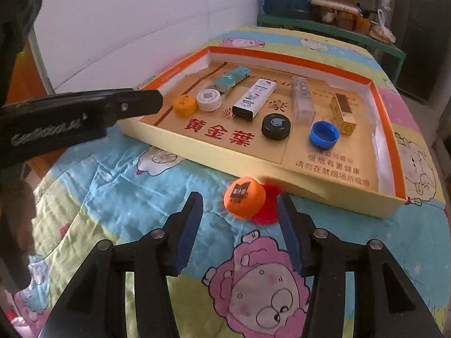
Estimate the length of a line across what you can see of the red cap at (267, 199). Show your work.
Actual size ≈ 3.1 cm
Edges: (263, 225), (271, 184)
Size in pixels = √((271 − 263)² + (225 − 184)²) = 42 px
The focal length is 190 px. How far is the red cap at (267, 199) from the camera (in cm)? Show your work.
Depth = focal length × actual size ÷ size in pixels = 190 × 3.1 ÷ 42 = 14.0 cm
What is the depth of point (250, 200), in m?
0.124
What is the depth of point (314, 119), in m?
0.213
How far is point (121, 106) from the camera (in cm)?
10.1
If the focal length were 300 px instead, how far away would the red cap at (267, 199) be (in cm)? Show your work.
Depth = focal length × actual size ÷ size in pixels = 300 × 3.1 ÷ 42 = 22.1 cm
